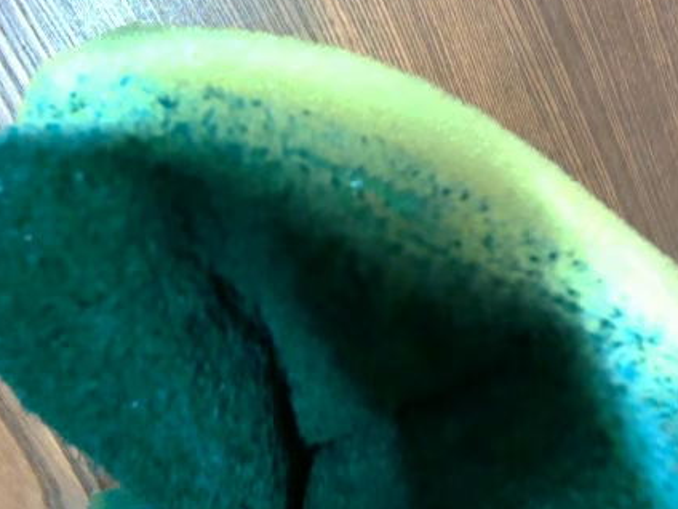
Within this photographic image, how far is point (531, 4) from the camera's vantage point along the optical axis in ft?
0.998

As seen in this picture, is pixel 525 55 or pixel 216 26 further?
pixel 525 55

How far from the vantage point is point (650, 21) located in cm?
33.4

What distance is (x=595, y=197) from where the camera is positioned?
340 mm

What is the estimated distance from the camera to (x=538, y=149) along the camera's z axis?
1.051ft

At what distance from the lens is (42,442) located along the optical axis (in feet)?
0.800

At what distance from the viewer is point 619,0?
325 millimetres

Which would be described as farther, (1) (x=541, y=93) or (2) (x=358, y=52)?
(1) (x=541, y=93)

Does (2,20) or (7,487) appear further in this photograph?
(7,487)

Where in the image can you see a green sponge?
(290, 284)

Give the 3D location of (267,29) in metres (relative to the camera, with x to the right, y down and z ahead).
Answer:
(-0.036, -0.111, 0.253)

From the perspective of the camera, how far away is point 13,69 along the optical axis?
0.215m

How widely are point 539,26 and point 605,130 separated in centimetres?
7.7

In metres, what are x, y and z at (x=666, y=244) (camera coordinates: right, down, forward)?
(0.212, -0.007, 0.367)

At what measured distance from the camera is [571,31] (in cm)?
31.6

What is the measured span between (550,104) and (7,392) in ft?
1.098

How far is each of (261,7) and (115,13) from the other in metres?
0.069

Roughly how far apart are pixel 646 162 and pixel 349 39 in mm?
211
